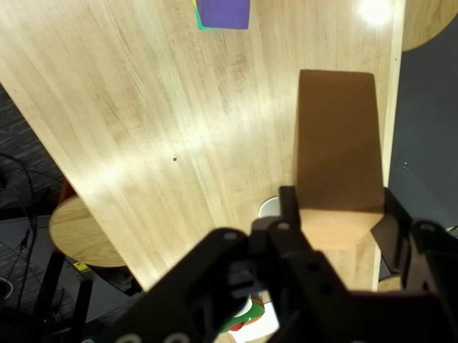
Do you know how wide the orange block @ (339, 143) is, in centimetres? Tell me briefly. To fit around the orange block @ (339, 143), the fingers should spread 4.0 centimetres.
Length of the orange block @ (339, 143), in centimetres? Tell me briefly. Based on the photo, the length of the orange block @ (339, 143) is estimated at 9.4 centimetres.
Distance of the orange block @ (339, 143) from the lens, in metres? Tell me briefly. From the viewpoint of this photo, the orange block @ (339, 143) is 0.164 metres away.
